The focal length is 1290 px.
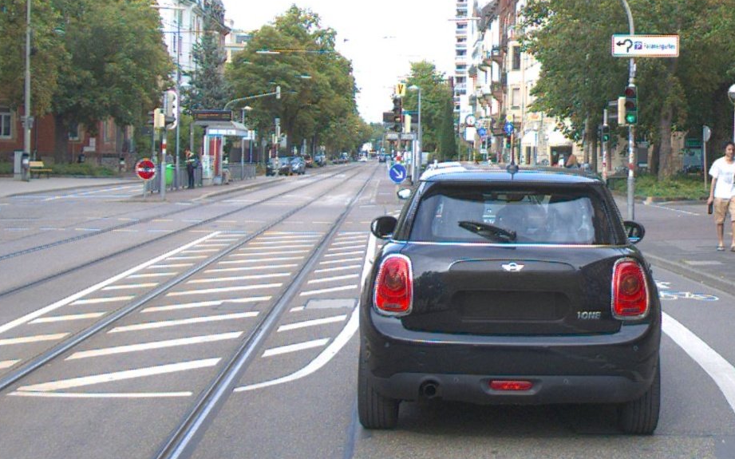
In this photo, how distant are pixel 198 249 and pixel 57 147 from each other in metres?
57.9

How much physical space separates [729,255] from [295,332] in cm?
1032

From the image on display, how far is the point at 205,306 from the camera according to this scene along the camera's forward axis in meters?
13.9

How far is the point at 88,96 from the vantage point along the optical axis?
75997 mm

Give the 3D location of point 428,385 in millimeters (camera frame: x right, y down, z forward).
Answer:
(317, 766, 6696)

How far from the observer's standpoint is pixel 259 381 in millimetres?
9250

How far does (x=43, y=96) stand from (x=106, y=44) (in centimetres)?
749

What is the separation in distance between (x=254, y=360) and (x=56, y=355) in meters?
1.62

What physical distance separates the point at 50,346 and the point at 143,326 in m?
1.38

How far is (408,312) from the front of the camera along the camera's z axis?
252 inches

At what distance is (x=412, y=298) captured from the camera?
22.0 ft

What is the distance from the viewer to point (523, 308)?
6.74 metres

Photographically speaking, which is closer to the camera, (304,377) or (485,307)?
(485,307)

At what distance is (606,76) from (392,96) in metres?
11.5

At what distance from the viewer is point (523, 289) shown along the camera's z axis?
6.71 metres

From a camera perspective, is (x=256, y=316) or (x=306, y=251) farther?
(x=306, y=251)

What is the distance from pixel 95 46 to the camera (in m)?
76.6

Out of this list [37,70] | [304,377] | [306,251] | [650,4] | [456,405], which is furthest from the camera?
[37,70]

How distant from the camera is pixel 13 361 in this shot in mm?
10265

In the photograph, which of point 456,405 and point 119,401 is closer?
point 456,405

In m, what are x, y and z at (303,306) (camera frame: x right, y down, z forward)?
(-0.66, 0.77, 13.94)

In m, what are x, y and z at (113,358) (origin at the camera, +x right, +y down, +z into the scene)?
(-1.95, 0.94, 10.41)

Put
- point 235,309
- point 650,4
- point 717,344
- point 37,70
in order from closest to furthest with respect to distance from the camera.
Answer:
point 717,344, point 235,309, point 650,4, point 37,70
